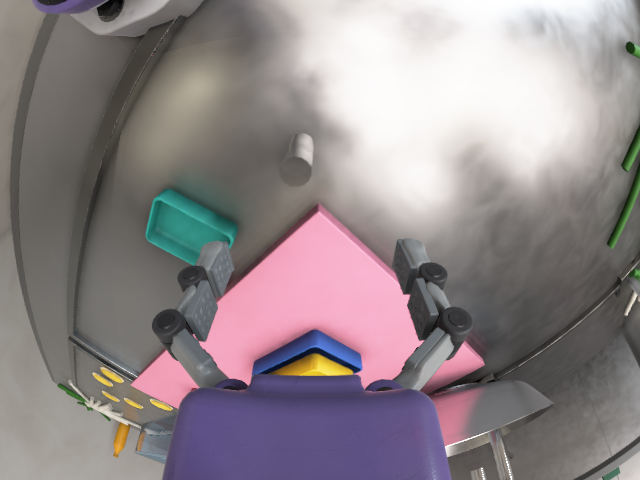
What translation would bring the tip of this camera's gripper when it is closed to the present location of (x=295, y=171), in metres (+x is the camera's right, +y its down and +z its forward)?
(-0.011, -0.048, 0.027)

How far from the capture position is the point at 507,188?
23.4cm

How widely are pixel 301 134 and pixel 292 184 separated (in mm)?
67

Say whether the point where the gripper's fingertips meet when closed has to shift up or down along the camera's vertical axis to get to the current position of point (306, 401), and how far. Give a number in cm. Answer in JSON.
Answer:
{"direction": "down", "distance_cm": 2.9}

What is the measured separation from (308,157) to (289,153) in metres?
0.01

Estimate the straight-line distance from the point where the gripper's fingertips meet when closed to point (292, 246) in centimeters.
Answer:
12.5

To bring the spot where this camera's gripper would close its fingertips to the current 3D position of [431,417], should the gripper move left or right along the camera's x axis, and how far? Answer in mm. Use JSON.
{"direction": "right", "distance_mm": 28}

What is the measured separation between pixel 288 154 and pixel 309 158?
1.4 centimetres

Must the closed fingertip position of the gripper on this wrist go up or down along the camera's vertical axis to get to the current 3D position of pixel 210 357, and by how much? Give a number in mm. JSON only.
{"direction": "down", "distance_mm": 30}

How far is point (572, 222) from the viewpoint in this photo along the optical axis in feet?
0.84

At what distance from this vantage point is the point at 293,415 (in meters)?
0.05

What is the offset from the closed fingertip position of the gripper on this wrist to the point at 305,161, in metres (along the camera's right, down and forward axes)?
(-0.005, -0.053, 0.023)

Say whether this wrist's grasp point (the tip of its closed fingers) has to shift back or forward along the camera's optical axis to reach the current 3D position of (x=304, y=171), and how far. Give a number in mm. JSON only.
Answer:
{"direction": "forward", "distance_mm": 27}

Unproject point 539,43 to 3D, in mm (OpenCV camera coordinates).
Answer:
(211, -189, 142)

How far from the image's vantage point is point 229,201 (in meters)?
0.24

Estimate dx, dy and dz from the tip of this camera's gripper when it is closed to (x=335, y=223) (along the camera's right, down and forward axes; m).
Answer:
(0.018, -0.022, 0.115)

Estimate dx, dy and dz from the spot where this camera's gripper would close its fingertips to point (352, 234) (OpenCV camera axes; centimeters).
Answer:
(3.6, -1.2, 13.3)

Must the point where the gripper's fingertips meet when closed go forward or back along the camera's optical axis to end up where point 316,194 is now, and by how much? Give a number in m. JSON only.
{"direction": "forward", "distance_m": 0.112}

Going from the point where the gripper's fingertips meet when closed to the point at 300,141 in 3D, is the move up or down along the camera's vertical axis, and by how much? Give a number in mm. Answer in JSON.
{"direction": "up", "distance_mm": 78}

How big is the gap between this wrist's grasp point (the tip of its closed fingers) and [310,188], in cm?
12.1
